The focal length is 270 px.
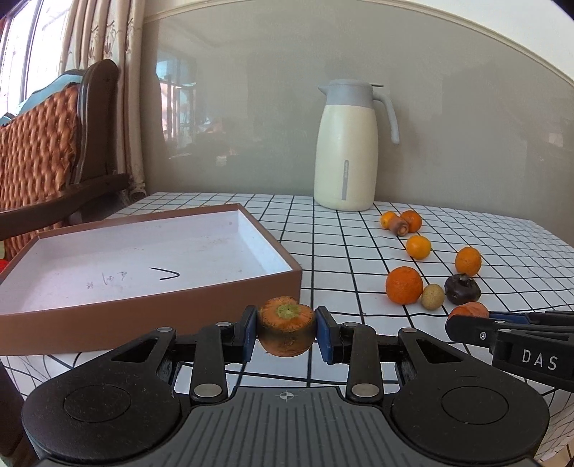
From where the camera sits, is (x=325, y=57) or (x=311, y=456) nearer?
(x=311, y=456)

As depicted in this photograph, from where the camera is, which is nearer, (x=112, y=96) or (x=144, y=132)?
(x=112, y=96)

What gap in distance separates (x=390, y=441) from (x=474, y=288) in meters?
0.266

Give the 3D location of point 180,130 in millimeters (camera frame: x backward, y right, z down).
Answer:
(-636, -288, -317)

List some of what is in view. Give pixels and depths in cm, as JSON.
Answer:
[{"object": "carrot stub", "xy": [287, 327], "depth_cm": 13.0}, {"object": "brown box", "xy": [151, 316], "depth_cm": 18.2}]

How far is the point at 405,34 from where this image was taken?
471 millimetres

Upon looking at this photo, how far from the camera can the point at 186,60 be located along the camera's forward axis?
55.4cm

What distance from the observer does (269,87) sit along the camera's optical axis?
574 millimetres

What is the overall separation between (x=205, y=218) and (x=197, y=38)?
0.552 m

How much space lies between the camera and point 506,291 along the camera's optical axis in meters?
0.263

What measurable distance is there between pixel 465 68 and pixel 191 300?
2.655ft

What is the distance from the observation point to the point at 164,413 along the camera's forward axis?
0.158 ft

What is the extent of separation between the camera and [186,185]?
27.33 inches

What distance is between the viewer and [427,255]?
0.340 m

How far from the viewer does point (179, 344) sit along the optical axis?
88mm

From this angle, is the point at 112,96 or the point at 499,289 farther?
the point at 112,96

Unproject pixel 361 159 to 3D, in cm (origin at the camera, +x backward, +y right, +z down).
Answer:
(-49.4, 14.6, -17.4)

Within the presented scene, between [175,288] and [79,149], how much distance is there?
53.5 cm
